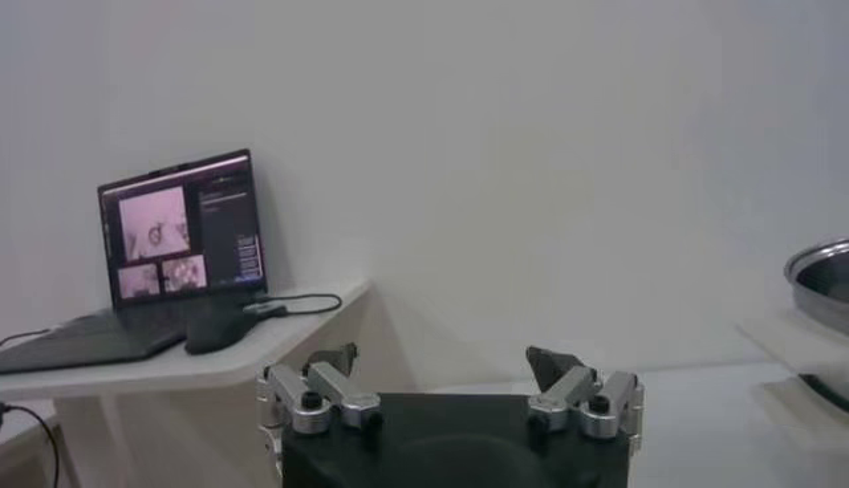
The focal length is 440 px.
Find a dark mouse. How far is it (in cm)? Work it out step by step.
Position in the image: (216, 333)
Opposite edges: (186, 343), (257, 315)
Size in the image = √((257 − 186)² + (343 − 315)²) = 76 px
Actual size ≈ 9.3 cm
Distance = focal length × actual size / size in the image = 440 × 9.3 / 76 = 53.8 cm
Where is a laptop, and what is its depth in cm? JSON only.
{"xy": [178, 212], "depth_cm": 80.7}
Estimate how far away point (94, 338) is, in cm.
64.2
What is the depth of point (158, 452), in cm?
93.8
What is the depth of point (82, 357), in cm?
55.2
